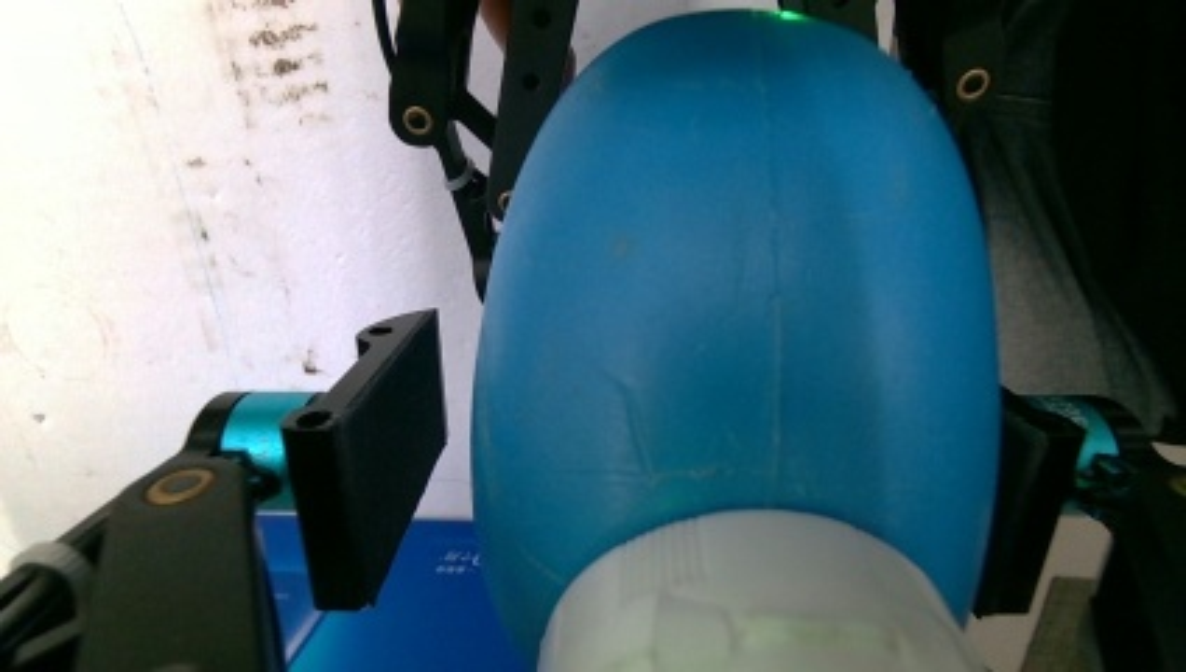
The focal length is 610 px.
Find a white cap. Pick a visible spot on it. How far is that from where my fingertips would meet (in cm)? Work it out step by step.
Where the fingertips would meet: at (644, 376), depth ≈ 11.4 cm
White cap: at (748, 592), depth ≈ 4.9 cm
Ahead = object depth - fingertip depth = 4.9 - 11.4 = -6.5 cm
Right of the fingertips ≈ 0.3 cm
Down from the fingertips ≈ 1.3 cm
Straight-line distance = √(ahead² + right² + down²) = √((-6.5)² + 0.3² + 1.3²) = 6.6 cm
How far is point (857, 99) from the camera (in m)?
0.064
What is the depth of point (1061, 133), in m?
0.311
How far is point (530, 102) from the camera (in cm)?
11.2
